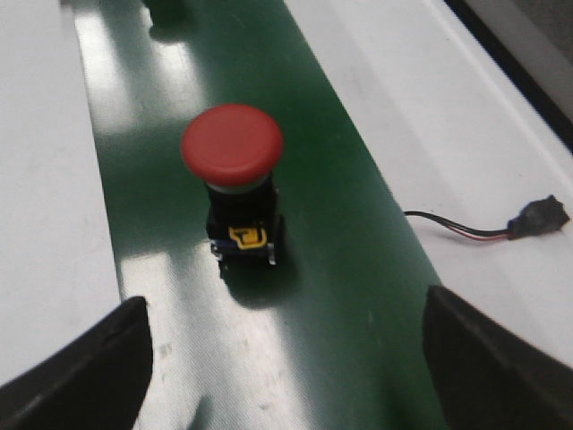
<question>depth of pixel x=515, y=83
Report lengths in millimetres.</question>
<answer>It's about 375mm away.</answer>
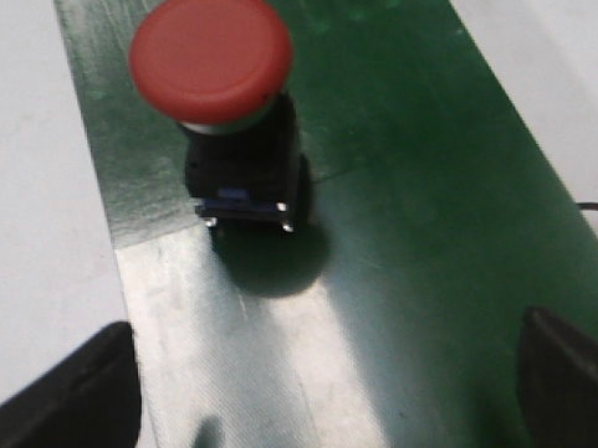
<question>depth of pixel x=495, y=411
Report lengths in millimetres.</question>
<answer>It's about 175mm away.</answer>
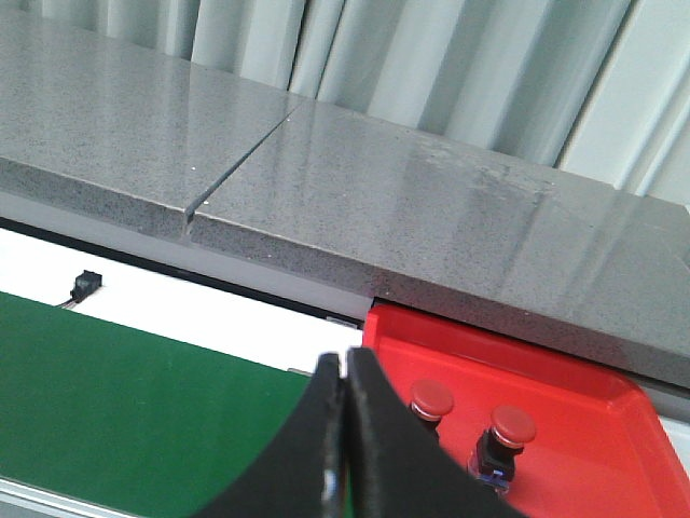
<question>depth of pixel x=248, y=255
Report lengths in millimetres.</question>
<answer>It's about 591mm away.</answer>
